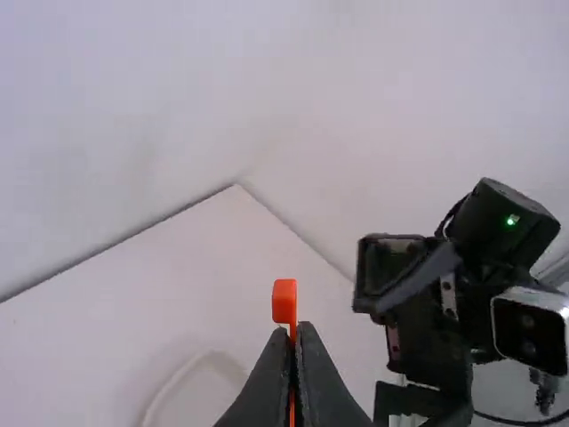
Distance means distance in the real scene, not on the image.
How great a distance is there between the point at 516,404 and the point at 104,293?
3.773 ft

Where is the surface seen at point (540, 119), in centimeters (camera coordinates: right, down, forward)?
(55.0, -21.5, 76.0)

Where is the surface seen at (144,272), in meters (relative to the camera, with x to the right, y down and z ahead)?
(-0.278, 0.105, 0.652)

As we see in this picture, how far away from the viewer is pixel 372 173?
0.94 m

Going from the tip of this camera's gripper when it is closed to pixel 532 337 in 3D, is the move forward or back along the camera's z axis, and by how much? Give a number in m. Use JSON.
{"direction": "forward", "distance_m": 0.111}

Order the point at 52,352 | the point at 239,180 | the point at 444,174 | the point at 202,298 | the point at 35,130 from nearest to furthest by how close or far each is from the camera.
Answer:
the point at 35,130
the point at 52,352
the point at 202,298
the point at 444,174
the point at 239,180

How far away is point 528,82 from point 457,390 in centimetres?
76.3

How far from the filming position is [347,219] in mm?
1002

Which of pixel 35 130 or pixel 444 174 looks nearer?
pixel 35 130

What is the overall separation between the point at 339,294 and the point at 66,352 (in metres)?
0.66

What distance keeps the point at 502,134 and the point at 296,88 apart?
20.41 inches

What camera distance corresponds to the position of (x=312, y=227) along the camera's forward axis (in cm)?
105.1

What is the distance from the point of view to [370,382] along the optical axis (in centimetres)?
78.8

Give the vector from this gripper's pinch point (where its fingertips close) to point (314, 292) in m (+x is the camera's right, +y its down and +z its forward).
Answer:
(0.057, 0.163, 0.815)

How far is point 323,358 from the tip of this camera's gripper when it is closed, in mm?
24

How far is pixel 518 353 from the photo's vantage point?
0.701 ft

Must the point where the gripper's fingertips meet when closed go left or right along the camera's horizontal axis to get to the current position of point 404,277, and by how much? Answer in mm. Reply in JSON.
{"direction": "right", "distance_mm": 68}

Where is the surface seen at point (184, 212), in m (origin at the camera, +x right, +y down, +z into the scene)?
(-0.261, -0.011, 0.841)

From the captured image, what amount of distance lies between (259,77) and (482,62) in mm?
497

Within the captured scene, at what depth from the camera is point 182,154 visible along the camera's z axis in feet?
2.22

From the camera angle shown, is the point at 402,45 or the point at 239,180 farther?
the point at 239,180

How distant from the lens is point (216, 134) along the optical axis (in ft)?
2.45

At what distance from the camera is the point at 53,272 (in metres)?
0.56

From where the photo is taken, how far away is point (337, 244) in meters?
1.04

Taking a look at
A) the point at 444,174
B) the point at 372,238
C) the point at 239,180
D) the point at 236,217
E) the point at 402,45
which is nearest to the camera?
the point at 372,238

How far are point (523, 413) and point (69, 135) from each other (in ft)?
4.30

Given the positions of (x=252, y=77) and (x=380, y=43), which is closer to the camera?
(x=252, y=77)
